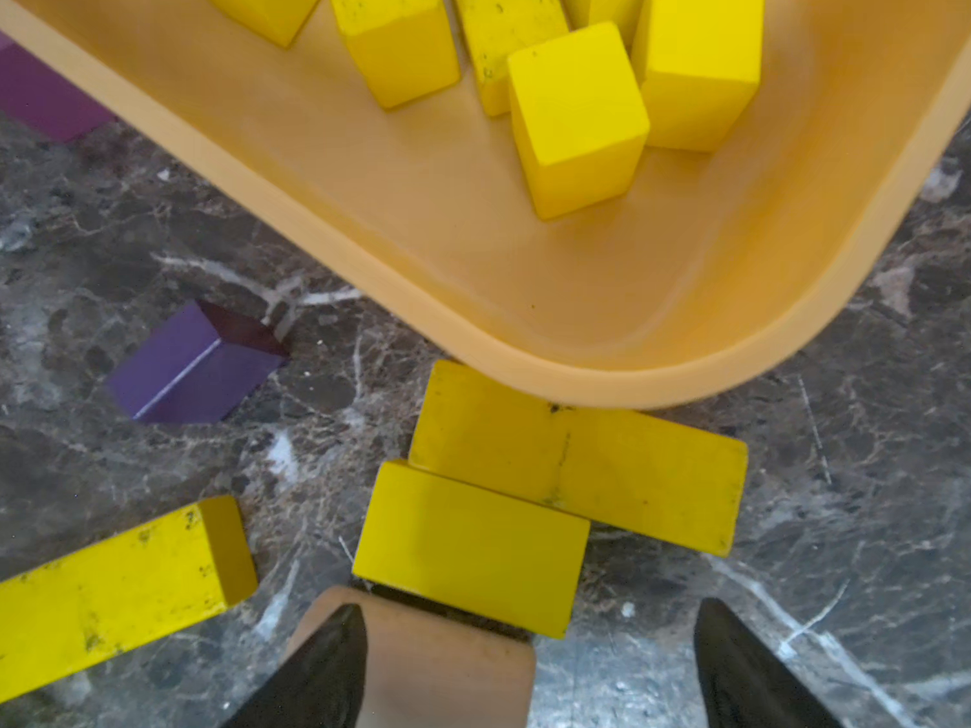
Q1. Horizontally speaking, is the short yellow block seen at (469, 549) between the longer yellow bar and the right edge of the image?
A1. No.

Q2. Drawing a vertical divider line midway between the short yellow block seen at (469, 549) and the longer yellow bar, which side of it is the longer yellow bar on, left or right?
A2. Right.

